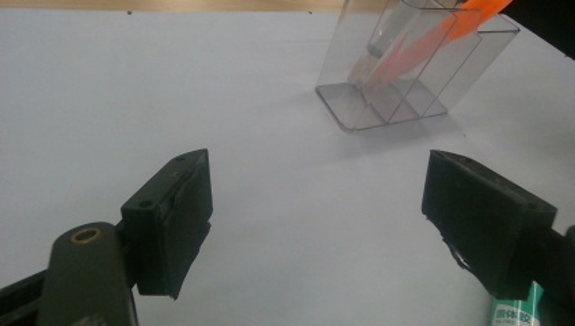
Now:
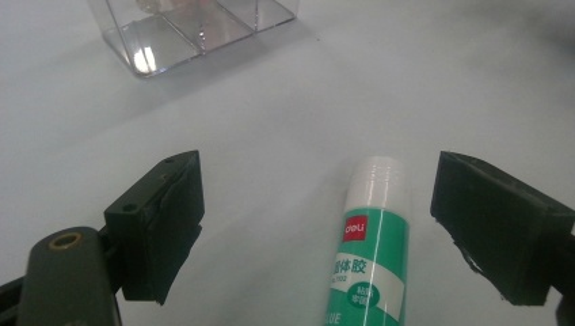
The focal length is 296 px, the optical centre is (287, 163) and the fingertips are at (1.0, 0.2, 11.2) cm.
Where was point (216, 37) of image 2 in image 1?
[394, 114]
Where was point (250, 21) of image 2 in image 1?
[417, 108]
